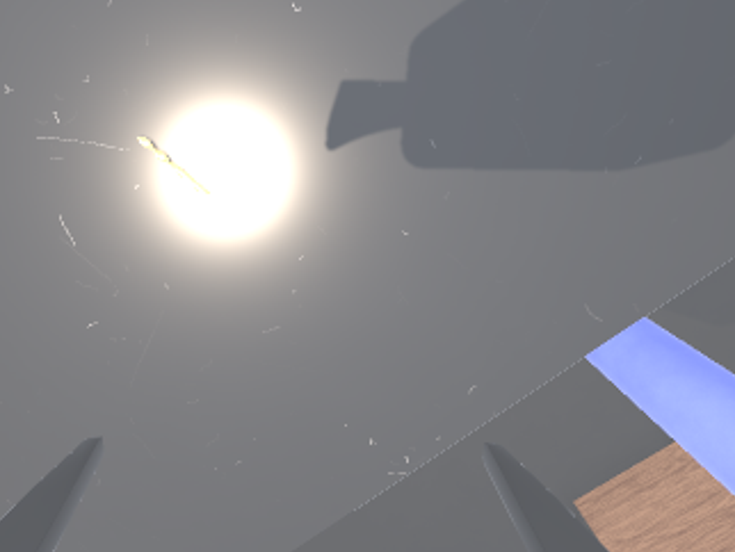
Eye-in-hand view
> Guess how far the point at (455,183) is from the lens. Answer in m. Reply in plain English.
It's about 0.349 m away.
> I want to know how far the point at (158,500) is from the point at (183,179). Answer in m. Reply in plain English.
Roughly 0.293 m in a straight line.
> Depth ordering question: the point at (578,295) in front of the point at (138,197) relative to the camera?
no
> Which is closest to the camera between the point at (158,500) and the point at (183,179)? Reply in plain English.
Looks like the point at (183,179).
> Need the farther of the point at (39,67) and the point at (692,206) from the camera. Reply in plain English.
The point at (692,206) is the more distant one.
